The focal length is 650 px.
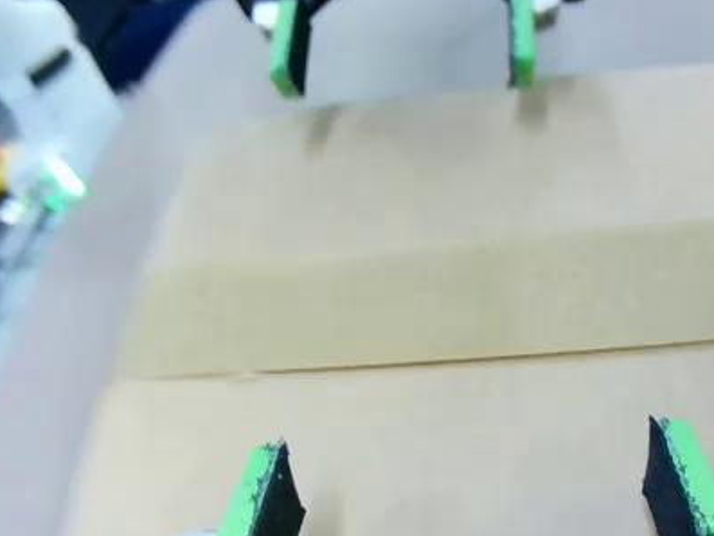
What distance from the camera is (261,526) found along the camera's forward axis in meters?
0.115

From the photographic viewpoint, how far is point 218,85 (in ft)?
1.929

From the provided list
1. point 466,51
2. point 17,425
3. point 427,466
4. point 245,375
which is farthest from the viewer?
point 466,51

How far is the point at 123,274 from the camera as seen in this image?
17.57 inches

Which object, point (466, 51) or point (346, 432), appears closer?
point (346, 432)

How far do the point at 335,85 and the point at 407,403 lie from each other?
390 mm

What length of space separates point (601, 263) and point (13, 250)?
735 millimetres

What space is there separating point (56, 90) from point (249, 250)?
52.8 centimetres

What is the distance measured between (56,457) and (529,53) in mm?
338

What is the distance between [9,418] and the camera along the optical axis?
0.391 meters

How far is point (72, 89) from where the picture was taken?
0.665m

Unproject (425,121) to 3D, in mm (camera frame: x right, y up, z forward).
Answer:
(28, 62, 271)

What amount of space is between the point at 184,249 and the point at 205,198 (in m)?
0.030

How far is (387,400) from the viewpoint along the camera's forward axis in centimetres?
18.6

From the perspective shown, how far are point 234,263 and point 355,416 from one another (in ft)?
0.287

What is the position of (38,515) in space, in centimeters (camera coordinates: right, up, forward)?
(-19.0, -14.0, 33.3)

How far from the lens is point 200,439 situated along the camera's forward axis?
19.0 cm

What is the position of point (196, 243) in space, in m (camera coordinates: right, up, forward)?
(-0.065, 0.010, 0.261)

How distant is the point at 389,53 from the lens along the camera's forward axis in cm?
53.7

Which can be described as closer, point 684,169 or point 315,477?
point 315,477

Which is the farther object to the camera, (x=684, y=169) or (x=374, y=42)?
(x=374, y=42)

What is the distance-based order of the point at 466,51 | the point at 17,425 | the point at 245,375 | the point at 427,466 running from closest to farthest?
the point at 427,466 → the point at 245,375 → the point at 17,425 → the point at 466,51

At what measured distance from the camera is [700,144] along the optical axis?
21.9 cm
